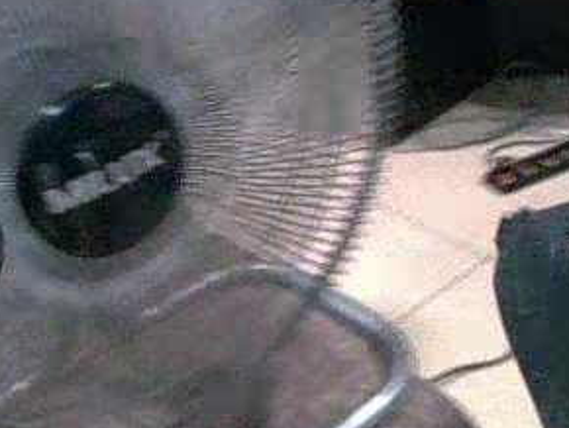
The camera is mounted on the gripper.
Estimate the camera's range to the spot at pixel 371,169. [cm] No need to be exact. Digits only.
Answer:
48
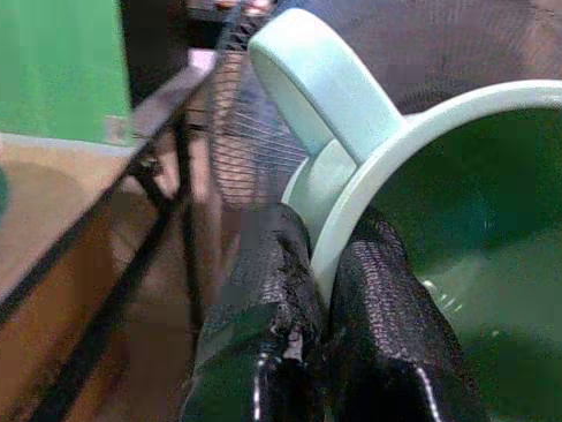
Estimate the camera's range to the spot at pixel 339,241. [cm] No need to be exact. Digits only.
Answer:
8
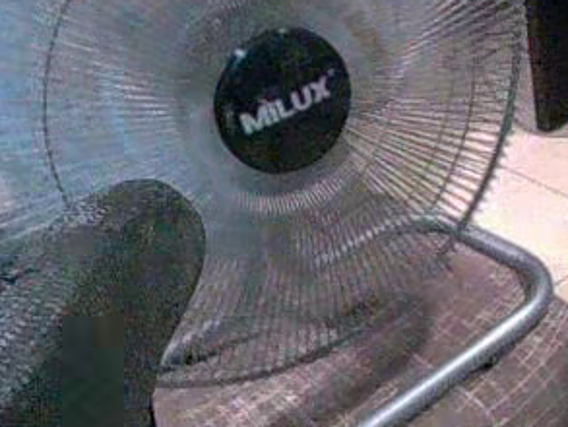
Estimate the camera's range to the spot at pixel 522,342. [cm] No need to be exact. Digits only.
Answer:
63
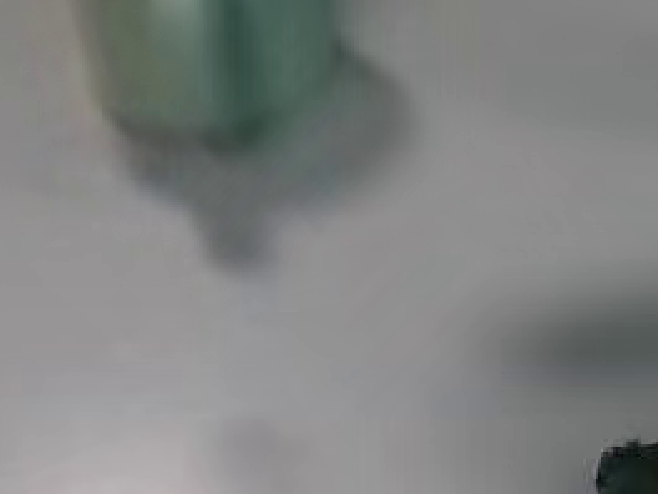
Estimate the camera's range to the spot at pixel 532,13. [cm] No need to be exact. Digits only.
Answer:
33
